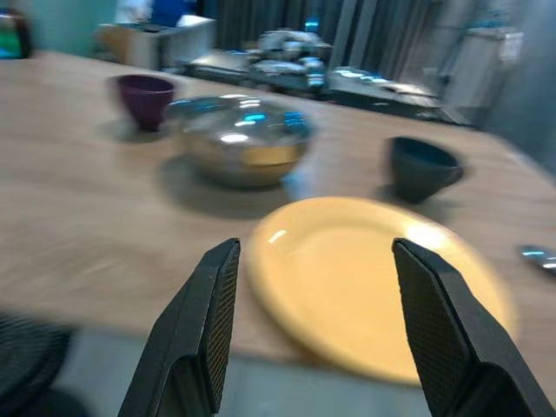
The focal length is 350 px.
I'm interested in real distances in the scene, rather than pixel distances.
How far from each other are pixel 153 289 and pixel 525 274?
323 mm

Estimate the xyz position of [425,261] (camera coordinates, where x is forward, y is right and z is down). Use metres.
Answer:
(0.087, 0.036, 0.015)

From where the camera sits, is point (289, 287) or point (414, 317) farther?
point (289, 287)

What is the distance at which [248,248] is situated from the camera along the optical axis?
295 mm

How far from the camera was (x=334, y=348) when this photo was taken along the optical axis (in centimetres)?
21.6

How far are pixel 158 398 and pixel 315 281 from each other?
214 millimetres

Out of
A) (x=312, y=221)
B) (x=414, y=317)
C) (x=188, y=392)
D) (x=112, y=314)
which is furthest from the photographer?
(x=312, y=221)

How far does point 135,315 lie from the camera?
0.738 feet

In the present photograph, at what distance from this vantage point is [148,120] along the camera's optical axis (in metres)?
0.466

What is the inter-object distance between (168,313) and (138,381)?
0.014 metres

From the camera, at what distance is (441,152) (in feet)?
1.411

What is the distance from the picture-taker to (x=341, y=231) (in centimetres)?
32.4

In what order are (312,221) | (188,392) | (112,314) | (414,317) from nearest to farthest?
(188,392), (414,317), (112,314), (312,221)

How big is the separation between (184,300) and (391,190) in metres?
0.396

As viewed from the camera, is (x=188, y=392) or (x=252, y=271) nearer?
(x=188, y=392)

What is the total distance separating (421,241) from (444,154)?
0.499 feet

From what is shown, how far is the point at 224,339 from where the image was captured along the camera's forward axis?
0.082m

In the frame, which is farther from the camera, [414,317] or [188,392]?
[414,317]

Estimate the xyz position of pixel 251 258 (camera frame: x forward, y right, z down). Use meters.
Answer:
(0.282, -0.021, 0.045)

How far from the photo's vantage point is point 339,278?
0.274m

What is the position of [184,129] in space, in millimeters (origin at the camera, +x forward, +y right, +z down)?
(378, -101, -78)

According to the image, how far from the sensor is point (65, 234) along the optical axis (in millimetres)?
277

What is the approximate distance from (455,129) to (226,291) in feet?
2.796
